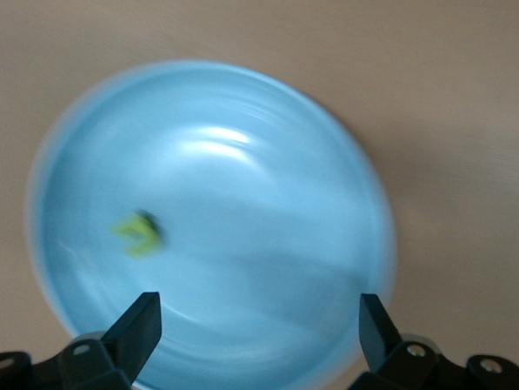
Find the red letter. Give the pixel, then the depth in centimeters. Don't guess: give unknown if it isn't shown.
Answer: unknown
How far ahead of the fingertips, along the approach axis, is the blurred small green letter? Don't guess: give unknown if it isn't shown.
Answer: 4.1 cm.
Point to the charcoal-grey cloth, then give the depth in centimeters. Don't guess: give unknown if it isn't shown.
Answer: unknown
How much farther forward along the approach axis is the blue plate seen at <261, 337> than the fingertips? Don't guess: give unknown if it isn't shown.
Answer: 4.3 cm.
